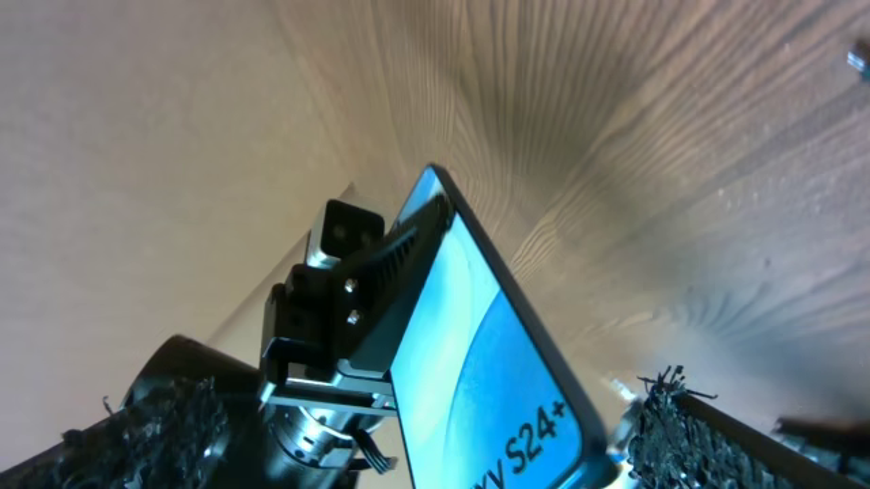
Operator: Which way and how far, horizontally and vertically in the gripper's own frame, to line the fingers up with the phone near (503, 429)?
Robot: 2 centimetres right; 3 centimetres down
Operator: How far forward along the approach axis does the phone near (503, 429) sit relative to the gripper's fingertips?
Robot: ~2 centimetres
